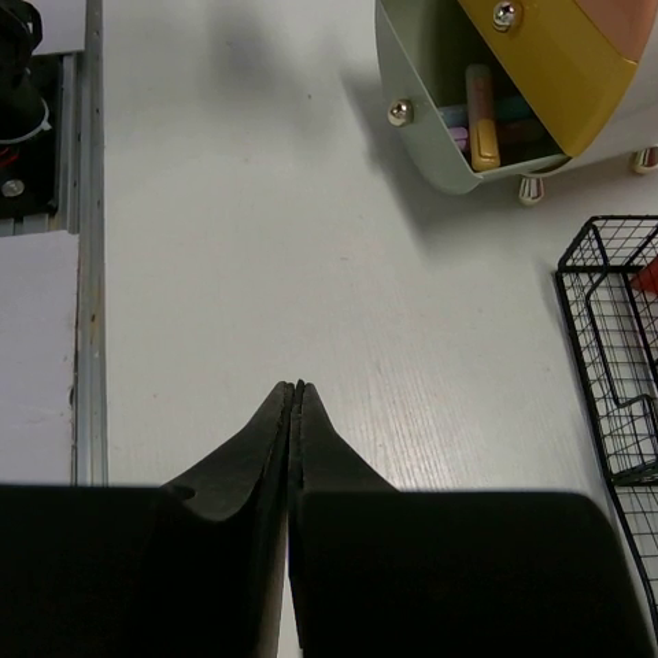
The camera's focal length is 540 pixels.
How far apart are the fingertips and the chrome knob at (505,19)?
(A) 380 mm (B) 701 mm (C) 112 mm (D) 206 mm
(A)

How far does the hand have to reach forward to get level with the yellow drawer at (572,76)?
(A) 289 mm (B) 424 mm (C) 621 mm (D) 909 mm
(A)

Is the gripper more to the left than the yellow drawer is?
(A) No (B) Yes
(B)

